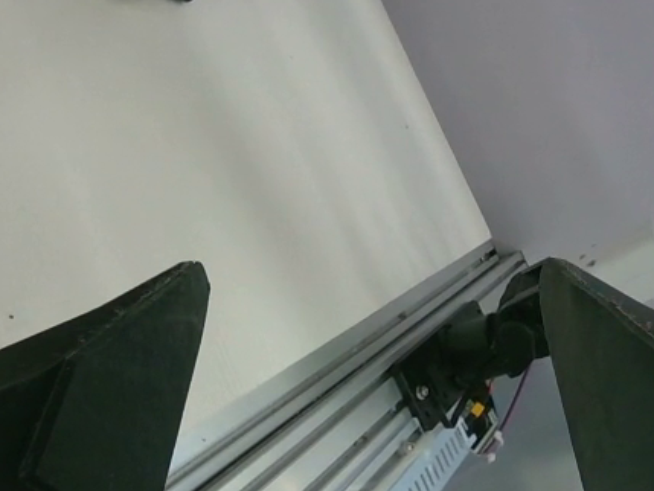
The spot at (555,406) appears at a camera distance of 784 mm.
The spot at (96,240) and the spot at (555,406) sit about 634 mm from each other.
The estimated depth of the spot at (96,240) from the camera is 392 mm.
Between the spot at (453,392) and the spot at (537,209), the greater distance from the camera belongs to the spot at (537,209).
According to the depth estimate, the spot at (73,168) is 397 mm from the camera.
